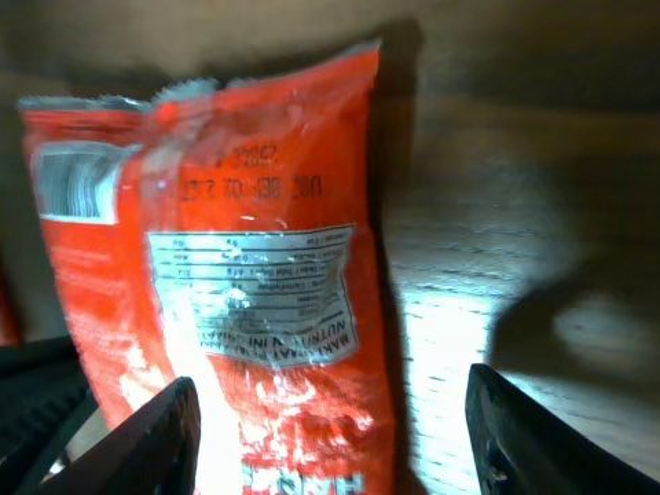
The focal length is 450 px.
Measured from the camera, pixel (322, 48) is 9.6cm away.
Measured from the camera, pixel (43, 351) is 15.5cm away.
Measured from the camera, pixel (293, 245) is 8.7cm away.
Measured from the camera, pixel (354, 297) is 9.6cm away.
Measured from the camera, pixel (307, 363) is 9.7cm away.
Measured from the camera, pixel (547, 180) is 8.4cm away.
